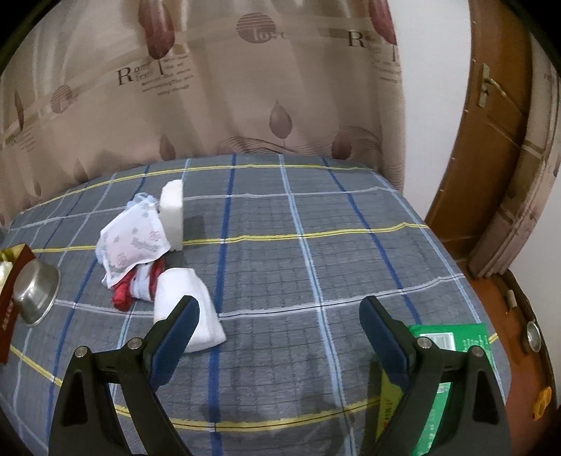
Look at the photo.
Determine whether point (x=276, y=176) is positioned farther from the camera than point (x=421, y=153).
no

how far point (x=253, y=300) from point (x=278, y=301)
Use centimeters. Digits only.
2.5

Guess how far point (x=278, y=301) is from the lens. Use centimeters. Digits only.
21.2

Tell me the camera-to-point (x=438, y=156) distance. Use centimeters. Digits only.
52.7

